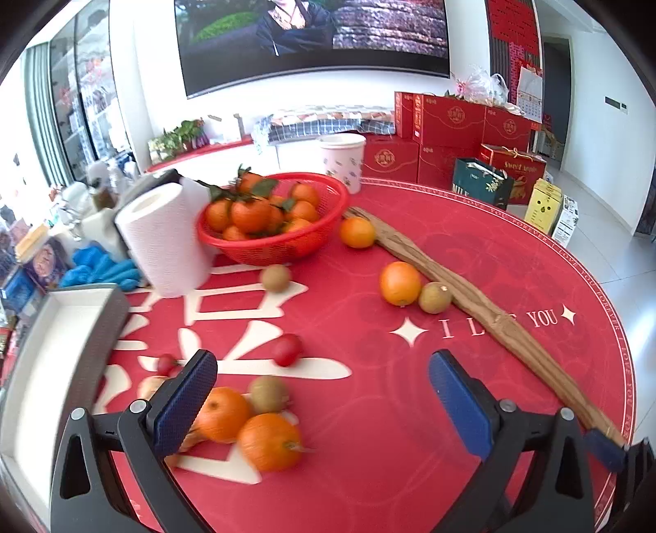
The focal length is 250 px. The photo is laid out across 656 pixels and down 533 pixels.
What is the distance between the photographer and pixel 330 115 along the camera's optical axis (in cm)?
122.9

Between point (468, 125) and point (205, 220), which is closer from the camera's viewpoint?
point (205, 220)

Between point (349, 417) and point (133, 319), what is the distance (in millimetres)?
237

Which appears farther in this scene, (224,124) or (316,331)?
(224,124)

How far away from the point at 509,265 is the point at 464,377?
21.9cm

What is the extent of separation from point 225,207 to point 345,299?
0.508 feet

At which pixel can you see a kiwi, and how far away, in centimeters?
[269,394], 13.5 centimeters

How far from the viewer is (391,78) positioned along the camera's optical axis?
4.131 feet

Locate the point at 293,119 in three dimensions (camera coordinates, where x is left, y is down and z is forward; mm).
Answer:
(163, -919, 1231)

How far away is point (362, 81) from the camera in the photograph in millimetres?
1294

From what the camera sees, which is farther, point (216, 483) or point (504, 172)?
point (504, 172)

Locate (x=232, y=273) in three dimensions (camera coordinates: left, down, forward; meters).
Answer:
(0.093, -0.007, 0.252)

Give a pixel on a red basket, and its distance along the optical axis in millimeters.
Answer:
(283, 246), 216 millimeters

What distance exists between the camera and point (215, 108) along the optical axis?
138.0 cm

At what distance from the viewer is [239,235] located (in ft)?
0.785

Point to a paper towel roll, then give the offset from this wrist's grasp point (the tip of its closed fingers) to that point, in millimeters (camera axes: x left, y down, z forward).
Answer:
[164, 238], offset (142, -73, 64)

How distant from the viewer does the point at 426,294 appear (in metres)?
0.184

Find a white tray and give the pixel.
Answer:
[53,353]

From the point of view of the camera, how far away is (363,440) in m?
0.130

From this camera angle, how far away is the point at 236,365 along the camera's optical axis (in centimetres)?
17.5

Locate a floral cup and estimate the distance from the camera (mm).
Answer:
(342, 166), 326 mm

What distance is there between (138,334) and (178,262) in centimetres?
8.6
